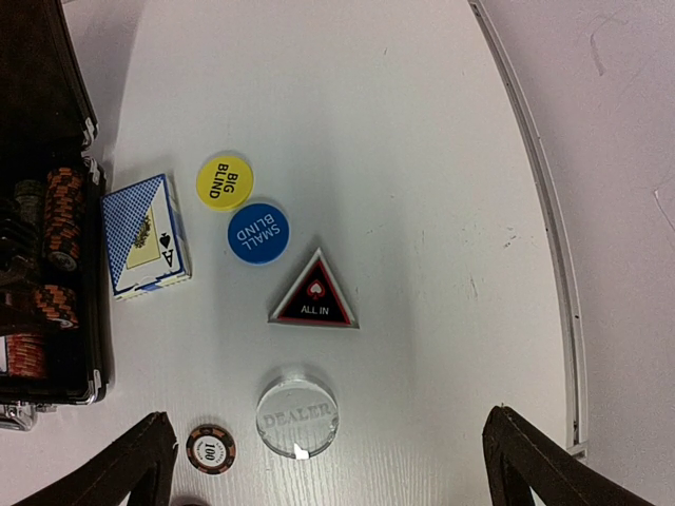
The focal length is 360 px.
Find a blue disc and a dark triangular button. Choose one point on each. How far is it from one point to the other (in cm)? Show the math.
Blue disc: pixel (257, 233), depth ≈ 28.7 cm
Dark triangular button: pixel (315, 295), depth ≈ 27.7 cm
Gap in the image plane ≈ 6.8 cm
Depth gap = 28.7 − 27.7 = 1.0 cm
Total distance = √(gap in the image plane² + depth gap²) = √(6.8² + 1.0²) = 6.9 cm
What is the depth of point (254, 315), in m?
0.277
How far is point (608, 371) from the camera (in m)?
0.269
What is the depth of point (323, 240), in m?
0.295
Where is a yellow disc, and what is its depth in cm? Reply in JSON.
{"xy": [225, 181], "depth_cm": 29.6}
